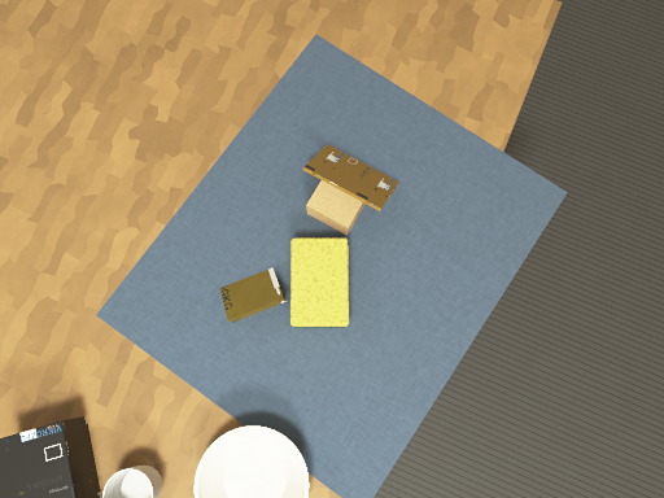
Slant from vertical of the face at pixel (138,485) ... 90°
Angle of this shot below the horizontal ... 78°
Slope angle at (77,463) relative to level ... 90°
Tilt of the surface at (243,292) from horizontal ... 38°
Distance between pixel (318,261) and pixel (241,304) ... 109 mm
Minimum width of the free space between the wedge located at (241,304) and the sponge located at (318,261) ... 8 mm
